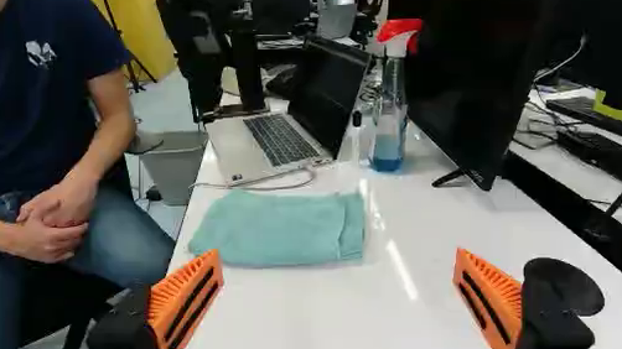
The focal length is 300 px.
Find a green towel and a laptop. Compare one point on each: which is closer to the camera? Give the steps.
Green towel: pixel (283, 229), depth ≈ 42.8 cm
Laptop: pixel (286, 124), depth ≈ 75.6 cm
Comparison: 42.8 < 75.6
Answer: green towel
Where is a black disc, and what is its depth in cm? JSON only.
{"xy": [563, 285], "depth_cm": 37.0}
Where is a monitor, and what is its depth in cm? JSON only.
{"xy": [471, 62], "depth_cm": 46.8}
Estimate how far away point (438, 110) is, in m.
0.587
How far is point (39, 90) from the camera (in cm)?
63.2
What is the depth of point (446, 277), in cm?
38.0
